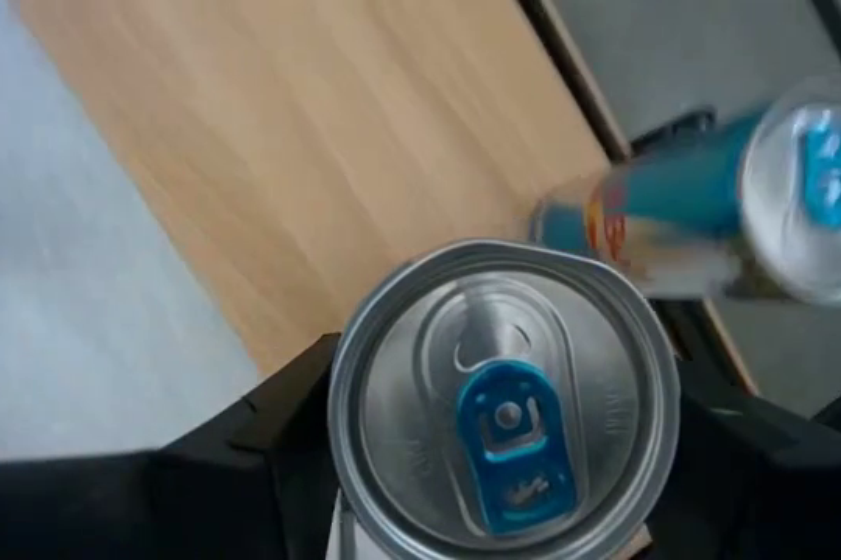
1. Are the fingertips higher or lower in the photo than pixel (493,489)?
higher
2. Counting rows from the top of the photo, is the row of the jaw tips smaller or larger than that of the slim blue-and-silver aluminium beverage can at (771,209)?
larger
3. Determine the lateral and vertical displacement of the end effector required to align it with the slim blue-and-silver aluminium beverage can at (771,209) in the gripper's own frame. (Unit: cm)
7.0 right; 3.0 up
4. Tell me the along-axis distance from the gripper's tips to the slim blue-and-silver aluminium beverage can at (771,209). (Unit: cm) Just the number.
2.0
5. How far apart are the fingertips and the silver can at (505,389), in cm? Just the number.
3.6
